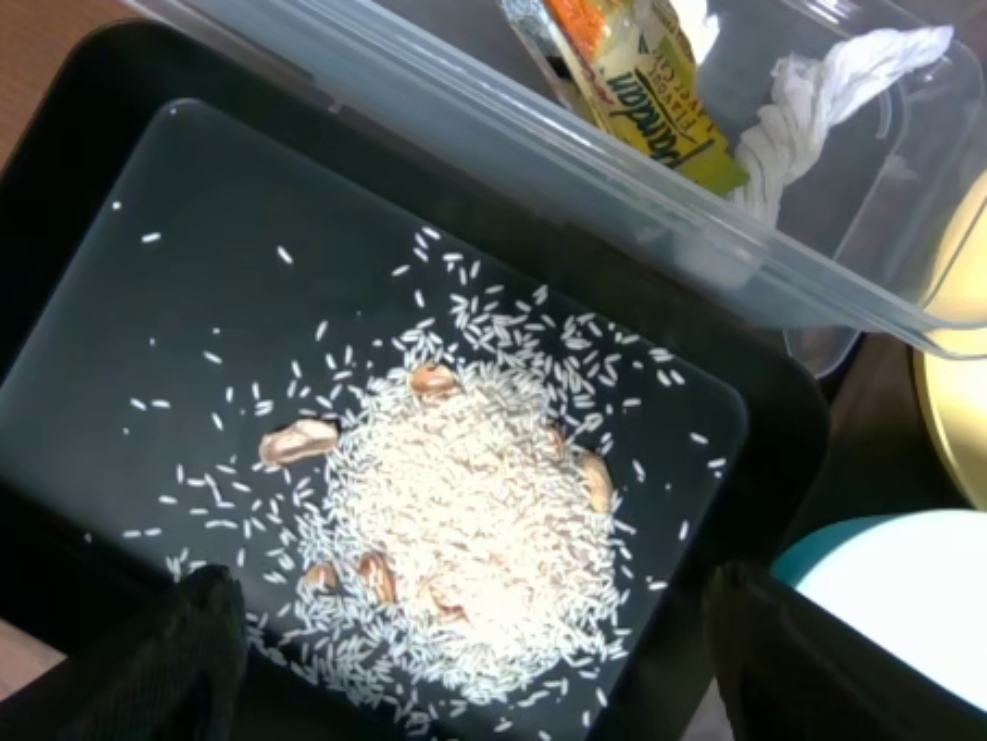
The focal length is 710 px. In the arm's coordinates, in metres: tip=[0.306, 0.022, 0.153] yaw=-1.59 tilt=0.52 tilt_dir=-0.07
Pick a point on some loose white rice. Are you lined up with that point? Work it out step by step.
Loose white rice: pixel (466, 505)
Spot straight below the gripper: (455, 475)
Gap right in the picture ≈ 0.004 m
Gap up in the picture ≈ -0.010 m
Picture right, in the arm's axes = (cos(yaw), sin(yaw)) = (cos(-1.59), sin(-1.59)) = (-0.019, -1.000)
Picture up, in the arm's axes = (-sin(yaw), cos(yaw)) = (1.000, -0.019)
Move = gap right × picture right + gap up × picture up = 0.004 × (-0.019, -1.000) + (-0.010) × (1.000, -0.019) = (-0.010, -0.004) m
New position = tip + move = (0.306, 0.022) + (-0.010, -0.004) = (0.296, 0.018) m
Length of the move = √((-0.010)² + (-0.004)²) = 0.011 m
Lined up (within 0.02 m)? 0.011 < 0.02, so yes
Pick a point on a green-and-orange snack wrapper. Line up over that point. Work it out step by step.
Green-and-orange snack wrapper: pixel (640, 68)
Spot straight below the gripper: (455, 475)
Gap right in the picture ≈ 0.061 m
Gap up in the picture ≈ 0.139 m
Picture right, in the arm's axes = (cos(yaw), sin(yaw)) = (cos(-1.59), sin(-1.59)) = (-0.019, -1.000)
Picture up, in the arm's axes = (-sin(yaw), cos(yaw)) = (1.000, -0.019)
Move = gap right × picture right + gap up × picture up = 0.061 × (-0.019, -1.000) + 0.139 × (1.000, -0.019) = (0.138, -0.064) m
New position = tip + move = (0.306, 0.022) + (0.138, -0.064) = (0.444, -0.042) m
Length of the move = √(0.138² + (-0.064)²) = 0.152 m
Lined up already (within 0.02 m)? 0.152 ≥ 0.02, so no
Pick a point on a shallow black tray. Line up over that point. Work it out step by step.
Shallow black tray: pixel (55, 372)
Spot straight below the gripper: (455, 475)
Gap right in the picture ≈ -0.147 m
Gap up in the picture ≈ 0.035 m
Picture right, in the arm's axes = (cos(yaw), sin(yaw)) = (cos(-1.59), sin(-1.59)) = (-0.019, -1.000)
Picture up, in the arm's axes = (-sin(yaw), cos(yaw)) = (1.000, -0.019)
Move = gap right × picture right + gap up × picture up = -0.147 × (-0.019, -1.000) + 0.035 × (1.000, -0.019) = (0.038, 0.146) m
New position = tip + move = (0.306, 0.022) + (0.038, 0.146) = (0.344, 0.168) m
Length of the move = √(0.038² + 0.146²) = 0.151 m
Lined up already (within 0.02 m)? 0.151 ≥ 0.02, so no
